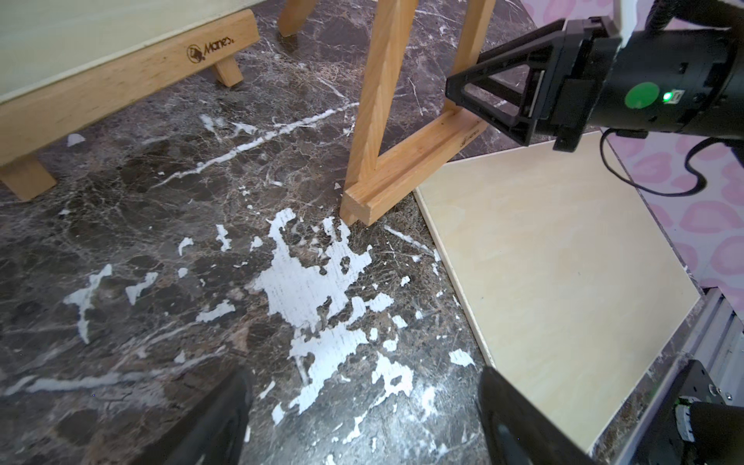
Gripper-to-pale wooden easel leg at pixel column 393, row 16 alignment offset, please. Answer in centimeters. Tell me briefly.
Shift it 1.6 cm right and 12.0 cm up.

Range to the pale wooden easel leg at pixel column 393, row 16 (centimeters)? Tell me briefly.
I'd estimate 13.5 cm.

What is the depth gap between the gripper fingertips and the pale plywood board at pixel column 577, row 291, along the approach direction only (centimeters)? Tell me briefly.
About 18.9 cm, forward only.

What's the lateral misalignment of the pale plywood board at pixel column 577, row 291 relative to the jaws (centimeters)? Tell me briefly.
Around 26.1 cm right.

